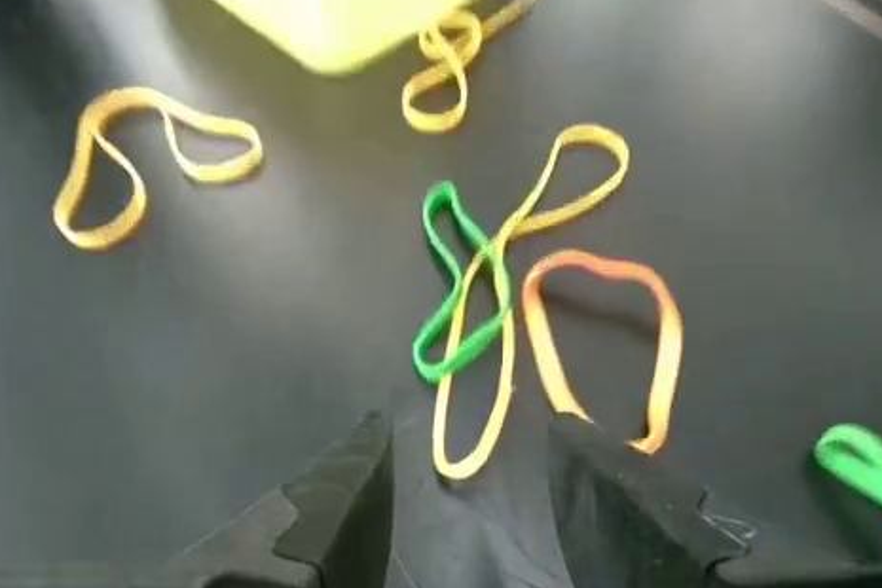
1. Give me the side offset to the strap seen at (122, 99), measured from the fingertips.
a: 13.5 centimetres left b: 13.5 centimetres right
a
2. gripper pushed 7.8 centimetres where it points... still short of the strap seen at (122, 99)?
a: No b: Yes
b
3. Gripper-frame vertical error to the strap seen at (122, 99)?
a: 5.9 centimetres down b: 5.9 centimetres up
b
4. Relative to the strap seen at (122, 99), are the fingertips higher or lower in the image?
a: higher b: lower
b
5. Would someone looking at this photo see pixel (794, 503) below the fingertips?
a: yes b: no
a
